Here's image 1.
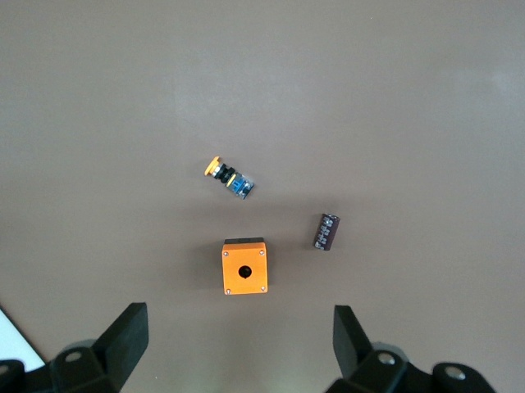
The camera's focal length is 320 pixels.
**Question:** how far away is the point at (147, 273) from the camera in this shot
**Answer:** The point at (147, 273) lies at roughly 57.5 cm from the camera.

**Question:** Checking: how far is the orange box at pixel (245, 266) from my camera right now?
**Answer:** The z-distance from the camera to the orange box at pixel (245, 266) is 52.7 cm.

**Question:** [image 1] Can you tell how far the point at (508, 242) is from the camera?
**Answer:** The picture puts the point at (508, 242) at a depth of 60.0 cm.

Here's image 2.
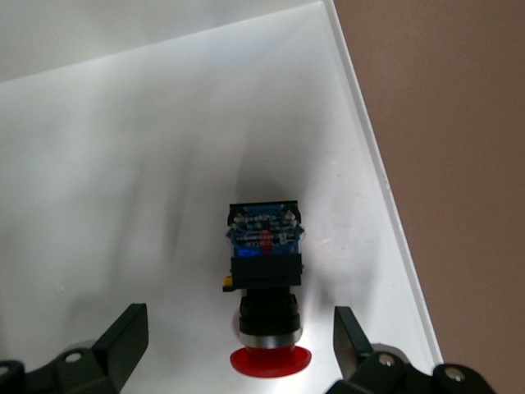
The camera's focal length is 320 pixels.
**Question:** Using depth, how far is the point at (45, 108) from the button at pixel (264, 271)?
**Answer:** Measured in 3D, the distance from the point at (45, 108) to the button at pixel (264, 271) is 16.5 cm.

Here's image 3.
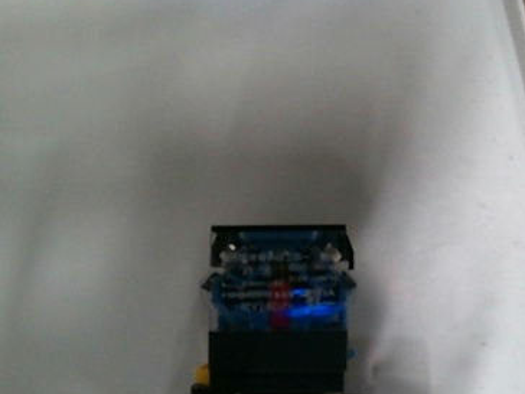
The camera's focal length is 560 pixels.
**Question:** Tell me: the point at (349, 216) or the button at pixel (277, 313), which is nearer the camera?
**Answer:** Weighing the point at (349, 216) against the button at pixel (277, 313) for camera distance, the nearer is the button at pixel (277, 313).

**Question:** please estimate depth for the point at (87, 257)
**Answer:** Along the camera's viewing axis, the point at (87, 257) is 17.2 cm out.

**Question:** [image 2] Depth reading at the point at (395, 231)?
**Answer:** The picture puts the point at (395, 231) at a depth of 17.8 cm.

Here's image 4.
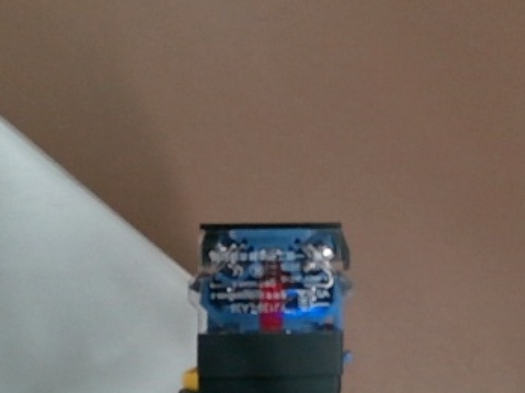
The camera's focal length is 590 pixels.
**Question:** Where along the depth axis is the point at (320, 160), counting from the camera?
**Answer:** The camera's distance to the point at (320, 160) comes out to 47.1 cm.

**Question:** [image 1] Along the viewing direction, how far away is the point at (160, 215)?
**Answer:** The point at (160, 215) is at a depth of 55.8 cm.

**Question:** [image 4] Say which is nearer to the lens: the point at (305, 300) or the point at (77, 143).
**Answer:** In the depth comparison of the point at (305, 300) and the point at (77, 143), the closer one is the point at (305, 300).

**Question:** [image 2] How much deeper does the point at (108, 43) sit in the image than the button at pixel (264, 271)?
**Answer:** Compared with the button at pixel (264, 271), the point at (108, 43) is farther from the lens by 3.7 cm.

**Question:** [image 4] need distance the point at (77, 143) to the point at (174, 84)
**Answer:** The real-world distance between the point at (77, 143) and the point at (174, 84) is approximately 8.9 cm.

